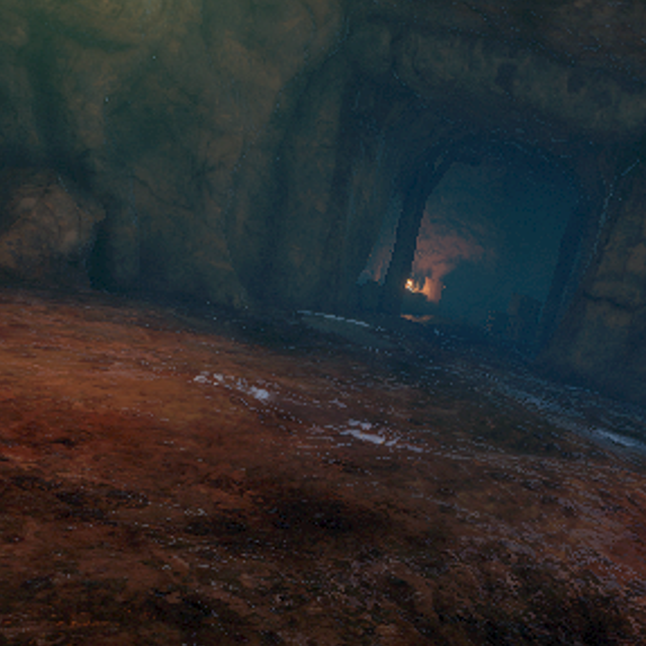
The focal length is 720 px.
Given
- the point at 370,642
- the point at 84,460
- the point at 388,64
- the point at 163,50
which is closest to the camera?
the point at 370,642

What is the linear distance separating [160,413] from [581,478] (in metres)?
3.26

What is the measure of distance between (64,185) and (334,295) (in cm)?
594

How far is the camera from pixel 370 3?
12983 mm

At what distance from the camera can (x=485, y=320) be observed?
2264cm

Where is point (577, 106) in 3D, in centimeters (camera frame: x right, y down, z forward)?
(450, -365, 1313)

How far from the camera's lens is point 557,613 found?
10.8ft

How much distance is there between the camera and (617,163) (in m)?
13.7

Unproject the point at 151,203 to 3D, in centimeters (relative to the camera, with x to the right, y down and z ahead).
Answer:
(-262, -174, 1259)

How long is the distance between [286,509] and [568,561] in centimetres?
165

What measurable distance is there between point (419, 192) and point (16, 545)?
1662 cm

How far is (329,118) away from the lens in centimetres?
1444

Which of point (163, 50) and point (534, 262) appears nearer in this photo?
point (163, 50)

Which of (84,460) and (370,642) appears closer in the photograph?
(370,642)

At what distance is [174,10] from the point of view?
11526 mm

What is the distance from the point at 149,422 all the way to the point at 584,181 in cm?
1365

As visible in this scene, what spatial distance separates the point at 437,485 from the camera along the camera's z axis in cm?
466

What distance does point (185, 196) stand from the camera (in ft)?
42.3

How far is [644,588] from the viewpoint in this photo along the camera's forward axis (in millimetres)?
3678

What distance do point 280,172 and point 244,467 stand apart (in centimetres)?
1120

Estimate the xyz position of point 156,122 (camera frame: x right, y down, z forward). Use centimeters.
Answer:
(-253, -300, 1284)

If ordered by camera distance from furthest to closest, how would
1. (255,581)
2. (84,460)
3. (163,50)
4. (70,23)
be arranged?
(163,50) > (70,23) > (84,460) > (255,581)

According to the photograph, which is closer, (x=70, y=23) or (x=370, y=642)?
(x=370, y=642)
